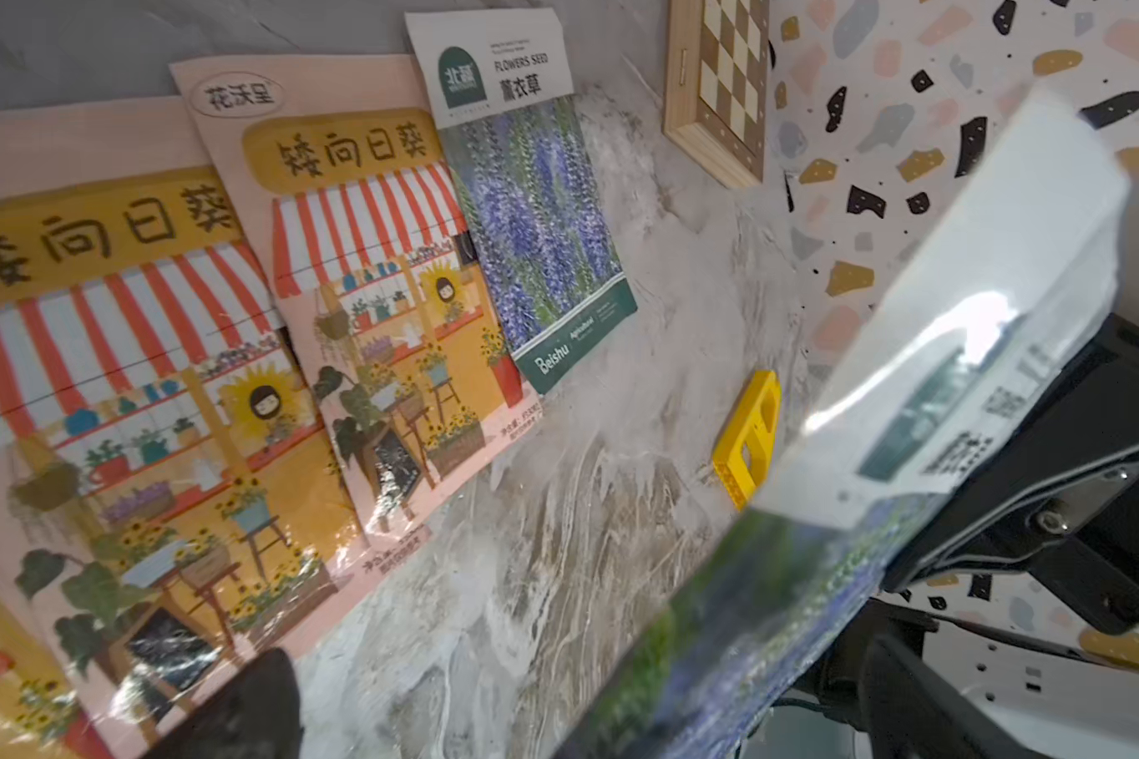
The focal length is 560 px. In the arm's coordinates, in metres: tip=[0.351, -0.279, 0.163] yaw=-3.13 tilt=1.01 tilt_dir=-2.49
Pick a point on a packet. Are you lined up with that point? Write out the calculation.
Packet: at (317, 132)
Spot straight below the gripper: (241, 539)
Gap right in the picture ≈ 0.021 m
Gap up in the picture ≈ 0.133 m
Picture right, in the arm's axes = (cos(yaw), sin(yaw)) = (cos(-3.13), sin(-3.13)) = (-1.000, -0.012)
Picture up, in the arm's axes = (-sin(yaw), cos(yaw)) = (0.012, -1.000)
Move = gap right × picture right + gap up × picture up = 0.021 × (-1.000, -0.012) + 0.133 × (0.012, -1.000) = (-0.019, -0.133) m
New position = tip + move = (0.351, -0.279) + (-0.019, -0.133) = (0.332, -0.412) m
Distance to move = √((-0.019)² + (-0.133)²) = 0.134 m
Lined up (within 0.02 m)? 0.134 ≥ 0.02, so no
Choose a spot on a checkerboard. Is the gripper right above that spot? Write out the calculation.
Checkerboard: at (723, 42)
Spot straight below the gripper: (241, 539)
Gap right in the picture ≈ 0.300 m
Gap up in the picture ≈ 0.284 m
Picture right, in the arm's axes = (cos(yaw), sin(yaw)) = (cos(-3.13), sin(-3.13)) = (-1.000, -0.012)
Picture up, in the arm's axes = (-sin(yaw), cos(yaw)) = (0.012, -1.000)
Move = gap right × picture right + gap up × picture up = 0.300 × (-1.000, -0.012) + 0.284 × (0.012, -1.000) = (-0.297, -0.288) m
New position = tip + move = (0.351, -0.279) + (-0.297, -0.288) = (0.054, -0.567) m
Distance to move = √((-0.297)² + (-0.288)²) = 0.414 m
Lined up (within 0.02 m)? 0.414 ≥ 0.02, so no
